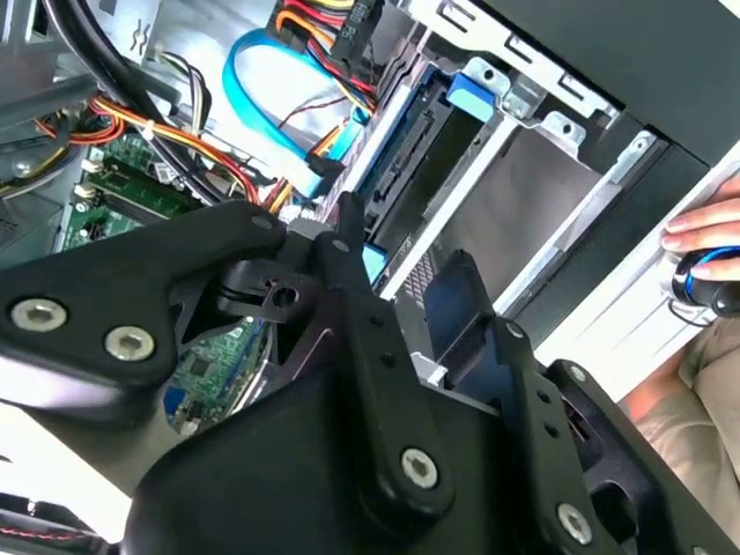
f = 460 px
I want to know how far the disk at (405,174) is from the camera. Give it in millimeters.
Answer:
179 mm
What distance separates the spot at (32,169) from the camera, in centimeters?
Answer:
30.8 cm
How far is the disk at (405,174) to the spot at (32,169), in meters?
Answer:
0.277 m
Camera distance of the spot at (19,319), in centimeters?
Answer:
6.1 cm
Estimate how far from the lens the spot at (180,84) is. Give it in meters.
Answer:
0.299 m
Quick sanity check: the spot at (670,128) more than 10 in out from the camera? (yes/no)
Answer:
no
